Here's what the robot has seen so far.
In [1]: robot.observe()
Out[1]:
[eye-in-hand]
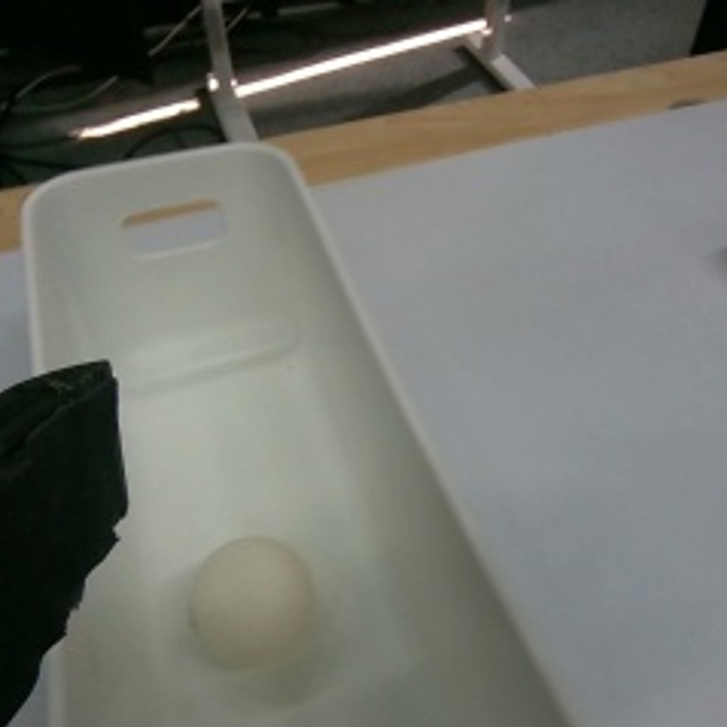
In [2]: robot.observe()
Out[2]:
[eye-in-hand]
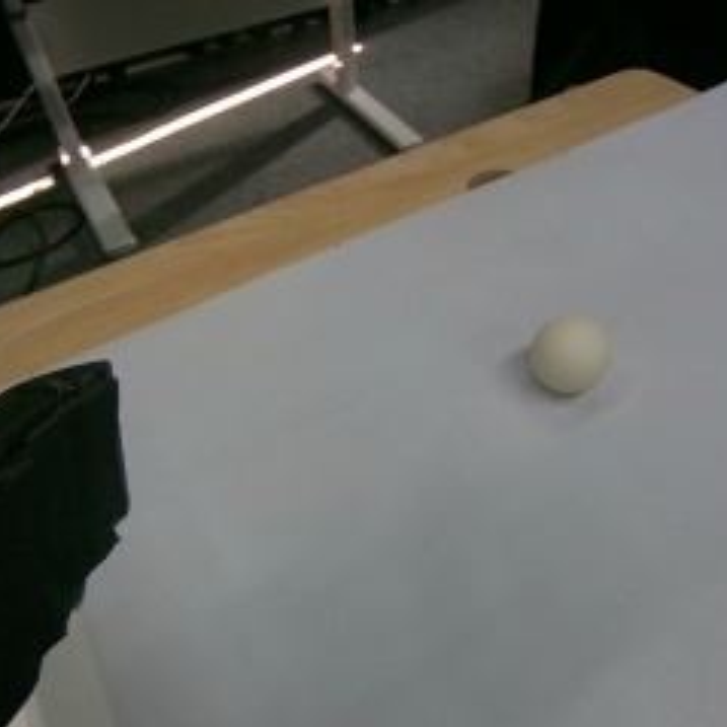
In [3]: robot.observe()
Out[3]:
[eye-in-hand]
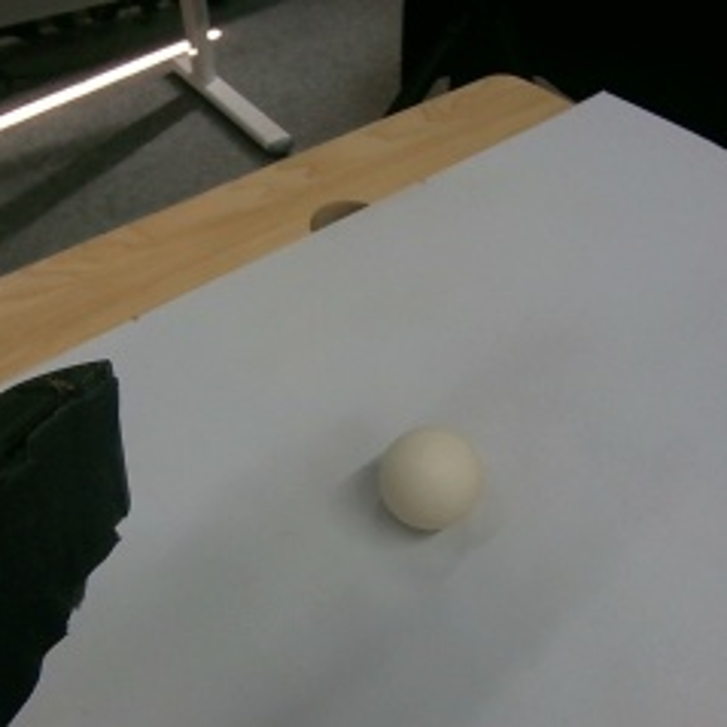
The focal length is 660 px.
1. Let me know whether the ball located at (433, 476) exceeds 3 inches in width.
nope
